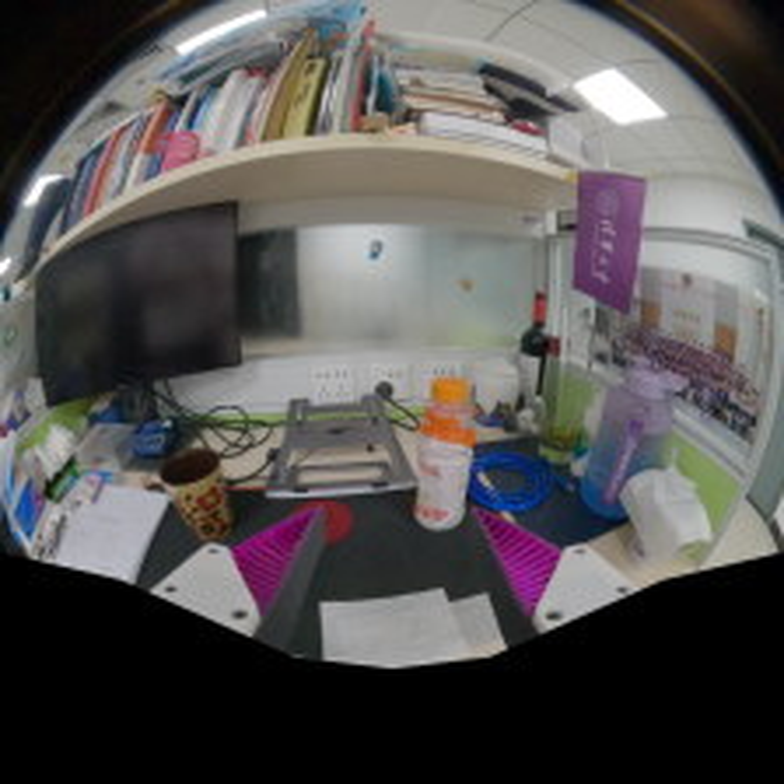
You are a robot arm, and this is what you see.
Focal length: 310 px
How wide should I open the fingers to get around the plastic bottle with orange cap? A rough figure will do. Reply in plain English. It measures about 0.05m.
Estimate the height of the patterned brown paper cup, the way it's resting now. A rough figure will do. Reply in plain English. I'd say 0.10m.
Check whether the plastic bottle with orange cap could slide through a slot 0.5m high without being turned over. yes
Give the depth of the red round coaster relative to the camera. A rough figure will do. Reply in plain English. It's about 0.38m away.
